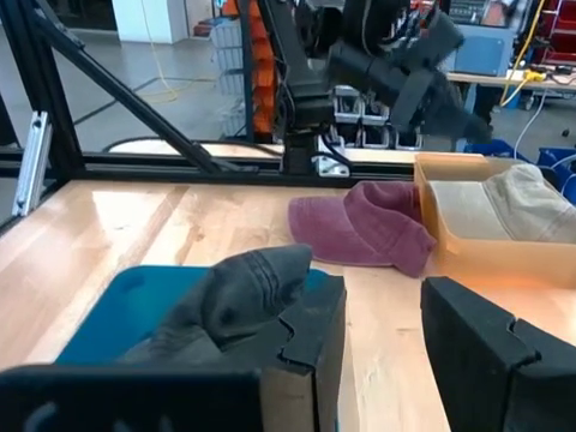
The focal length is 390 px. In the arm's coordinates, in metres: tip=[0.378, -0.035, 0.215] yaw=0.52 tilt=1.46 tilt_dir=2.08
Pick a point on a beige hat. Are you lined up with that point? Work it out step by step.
Beige hat: pixel (507, 208)
Going straight down, the gripper lands: below the picture
Gap right in the picture ≈ 0.204 m
Gap up in the picture ≈ 0.357 m
Picture right, in the arm's axes = (cos(yaw), sin(yaw)) = (cos(0.52), sin(0.52)) = (0.868, 0.497)
Picture up, in the arm's axes = (-sin(yaw), cos(yaw)) = (-0.497, 0.868)
Move = gap right × picture right + gap up × picture up = 0.204 × (0.868, 0.497) + 0.357 × (-0.497, 0.868) = (0.000, 0.411) m
Goal = tip + move = (0.378, -0.035) + (0.000, 0.411) = (0.378, 0.376) m
Distance to move = √(0.000² + 0.411²) = 0.411 m
Lined up (within 0.02 m)? 0.411 ≥ 0.02, so no
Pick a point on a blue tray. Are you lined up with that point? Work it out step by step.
Blue tray: pixel (147, 288)
Going straight down, the gripper lands: below the picture
Gap right in the picture ≈ -0.177 m
Gap up in the picture ≈ 0.186 m
Picture right, in the arm's axes = (cos(yaw), sin(yaw)) = (cos(0.52), sin(0.52)) = (0.868, 0.497)
Picture up, in the arm's axes = (-sin(yaw), cos(yaw)) = (-0.497, 0.868)
Move = gap right × picture right + gap up × picture up = -0.177 × (0.868, 0.497) + 0.186 × (-0.497, 0.868) = (-0.246, 0.073) m
Goal = tip + move = (0.378, -0.035) + (-0.246, 0.073) = (0.132, 0.038) m
Distance to move = √((-0.246)² + 0.073²) = 0.257 m
Lined up (within 0.02 m)? 0.257 ≥ 0.02, so no
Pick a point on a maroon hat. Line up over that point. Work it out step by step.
Maroon hat: pixel (360, 228)
Going straight down, the gripper lands: below the picture
Gap right in the picture ≈ 0.017 m
Gap up in the picture ≈ 0.330 m
Picture right, in the arm's axes = (cos(yaw), sin(yaw)) = (cos(0.52), sin(0.52)) = (0.868, 0.497)
Picture up, in the arm's axes = (-sin(yaw), cos(yaw)) = (-0.497, 0.868)
Move = gap right × picture right + gap up × picture up = 0.017 × (0.868, 0.497) + 0.330 × (-0.497, 0.868) = (-0.149, 0.295) m
Goal = tip + move = (0.378, -0.035) + (-0.149, 0.295) = (0.229, 0.260) m
Distance to move = √((-0.149)² + 0.295²) = 0.330 m
Lined up already (within 0.02 m)? 0.330 ≥ 0.02, so no
